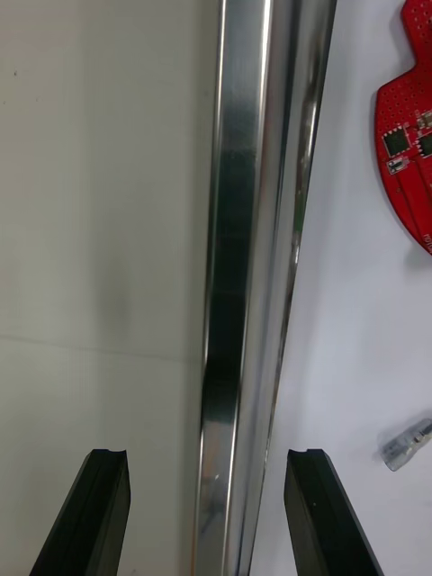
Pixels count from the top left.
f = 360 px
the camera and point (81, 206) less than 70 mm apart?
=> no
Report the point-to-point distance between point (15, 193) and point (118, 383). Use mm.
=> The distance from point (15, 193) to point (118, 383) is 77 mm.
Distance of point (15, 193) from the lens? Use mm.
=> The depth of point (15, 193) is 118 mm.
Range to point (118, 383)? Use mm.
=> From the lens, point (118, 383) is about 136 mm away.
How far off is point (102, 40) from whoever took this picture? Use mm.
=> In camera coordinates, point (102, 40) has a depth of 100 mm.
